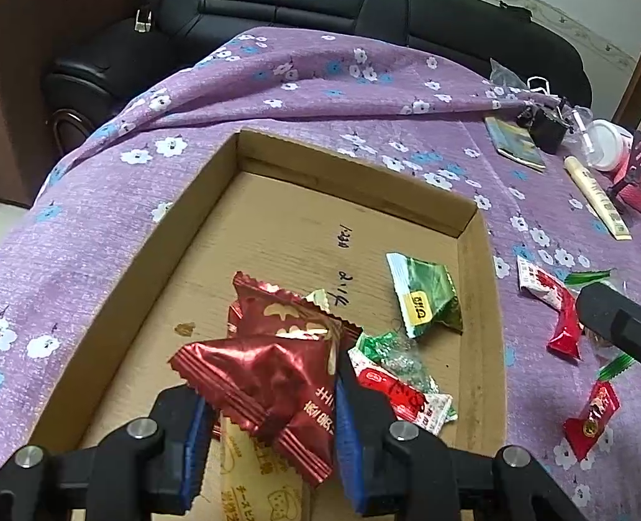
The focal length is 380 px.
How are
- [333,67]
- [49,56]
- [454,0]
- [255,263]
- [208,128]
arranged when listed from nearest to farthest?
[255,263] → [208,128] → [333,67] → [49,56] → [454,0]

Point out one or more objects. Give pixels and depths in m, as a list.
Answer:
- red packet (269, 382): 0.094 m
- box (163, 239): 0.210 m

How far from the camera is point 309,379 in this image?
9.9 cm

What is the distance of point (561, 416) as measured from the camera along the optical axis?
0.216 meters

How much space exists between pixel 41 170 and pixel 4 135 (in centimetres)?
22.7

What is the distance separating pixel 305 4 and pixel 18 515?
4.935ft

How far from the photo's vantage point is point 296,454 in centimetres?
9.3

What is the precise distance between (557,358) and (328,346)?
0.236 meters

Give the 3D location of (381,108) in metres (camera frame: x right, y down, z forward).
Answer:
(0.074, -0.175, 0.416)

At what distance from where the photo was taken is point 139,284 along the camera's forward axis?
19.1 cm

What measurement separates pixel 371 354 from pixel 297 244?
0.319ft

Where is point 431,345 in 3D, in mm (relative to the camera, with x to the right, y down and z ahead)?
(71, 53, 231)

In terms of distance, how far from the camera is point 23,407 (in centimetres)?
14.1

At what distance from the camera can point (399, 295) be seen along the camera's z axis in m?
0.219

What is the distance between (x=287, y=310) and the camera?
121 mm

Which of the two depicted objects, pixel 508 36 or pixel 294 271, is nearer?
pixel 294 271

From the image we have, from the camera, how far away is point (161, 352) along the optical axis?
0.625 feet

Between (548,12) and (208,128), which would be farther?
(548,12)
